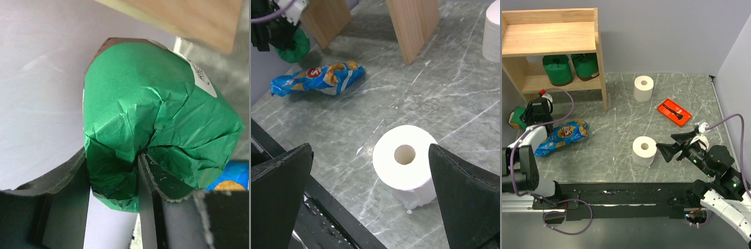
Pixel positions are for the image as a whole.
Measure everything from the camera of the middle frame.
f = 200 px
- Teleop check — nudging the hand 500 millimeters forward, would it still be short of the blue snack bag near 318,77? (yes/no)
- no
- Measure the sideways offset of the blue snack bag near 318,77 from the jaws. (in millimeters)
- left by 150 millimeters
